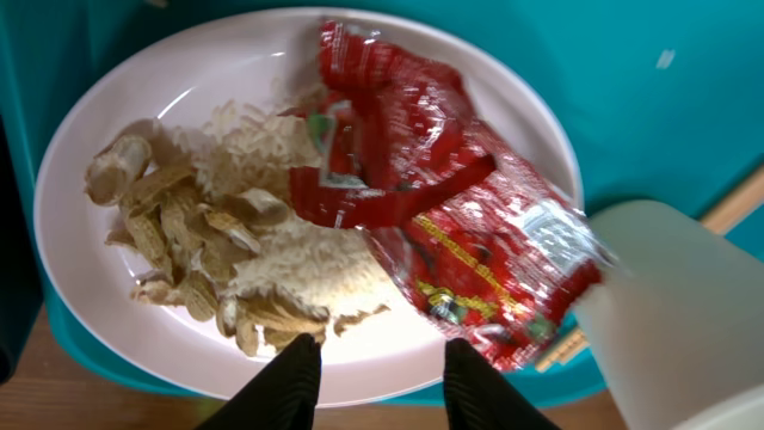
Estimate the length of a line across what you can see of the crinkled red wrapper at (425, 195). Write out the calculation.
Actual span ≈ 5.0 cm
Opposite edges: (376, 257), (485, 123)
Apparent span = √((485 - 376)² + (257 - 123)²) = 173 px
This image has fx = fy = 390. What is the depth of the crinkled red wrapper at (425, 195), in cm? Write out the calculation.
Depth = focal length · actual span / apparent span = 390 · 5.0 / 173 = 11.3 cm
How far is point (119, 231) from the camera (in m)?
0.136
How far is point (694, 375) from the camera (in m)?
0.109
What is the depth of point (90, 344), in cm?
15.9
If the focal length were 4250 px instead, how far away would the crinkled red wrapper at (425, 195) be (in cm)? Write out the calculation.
Depth = focal length · actual span / apparent span = 4250 · 5.0 / 173 = 122.8 cm
